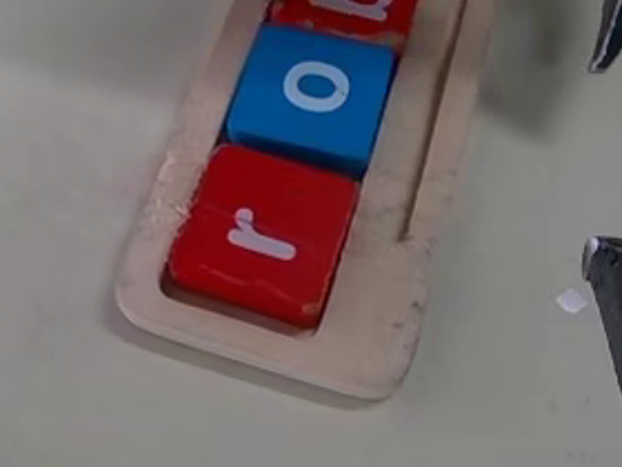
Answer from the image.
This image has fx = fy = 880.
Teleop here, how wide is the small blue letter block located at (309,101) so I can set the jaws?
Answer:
about 31mm
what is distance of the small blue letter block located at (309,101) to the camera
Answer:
about 188mm
